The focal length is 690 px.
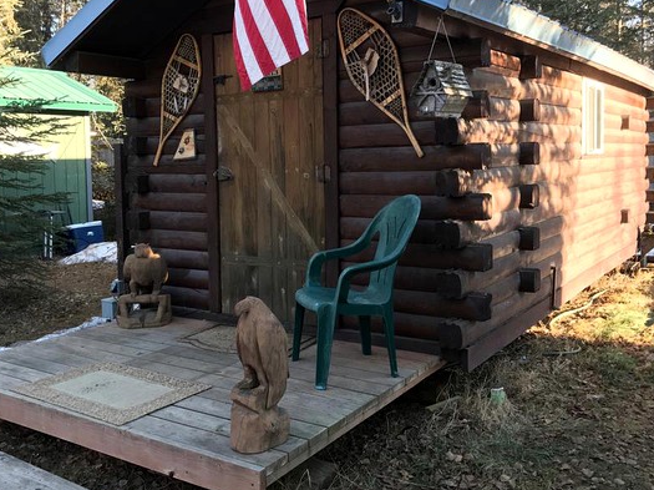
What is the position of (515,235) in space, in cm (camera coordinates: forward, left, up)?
(490, -133, 7)

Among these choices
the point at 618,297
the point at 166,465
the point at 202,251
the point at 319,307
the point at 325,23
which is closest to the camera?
the point at 166,465

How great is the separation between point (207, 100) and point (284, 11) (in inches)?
77.7

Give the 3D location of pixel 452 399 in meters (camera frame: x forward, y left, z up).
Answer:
(4.22, -0.76, -0.94)

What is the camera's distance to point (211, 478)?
2897 mm

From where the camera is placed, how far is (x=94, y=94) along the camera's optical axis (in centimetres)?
1264

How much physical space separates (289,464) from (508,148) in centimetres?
282

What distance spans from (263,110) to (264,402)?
2.57 meters

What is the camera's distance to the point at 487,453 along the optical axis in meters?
3.69

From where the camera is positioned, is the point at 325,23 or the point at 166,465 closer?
the point at 166,465

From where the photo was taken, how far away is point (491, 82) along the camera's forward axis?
4.43 m

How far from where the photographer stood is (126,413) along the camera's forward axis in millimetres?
3392

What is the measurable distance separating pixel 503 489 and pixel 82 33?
13.0ft

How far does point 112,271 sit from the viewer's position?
32.3ft

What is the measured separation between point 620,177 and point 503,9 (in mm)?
4870

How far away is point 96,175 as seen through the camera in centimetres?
1641

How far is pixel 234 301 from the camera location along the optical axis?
521 centimetres

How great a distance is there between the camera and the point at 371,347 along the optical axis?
4466 millimetres

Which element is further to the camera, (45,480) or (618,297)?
(618,297)

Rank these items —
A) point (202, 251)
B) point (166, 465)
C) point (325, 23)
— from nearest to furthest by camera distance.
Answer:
1. point (166, 465)
2. point (325, 23)
3. point (202, 251)

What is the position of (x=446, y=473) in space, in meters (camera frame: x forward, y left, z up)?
(3.54, -0.61, -1.16)

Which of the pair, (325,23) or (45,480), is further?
(325,23)

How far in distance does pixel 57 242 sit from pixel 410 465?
866 centimetres
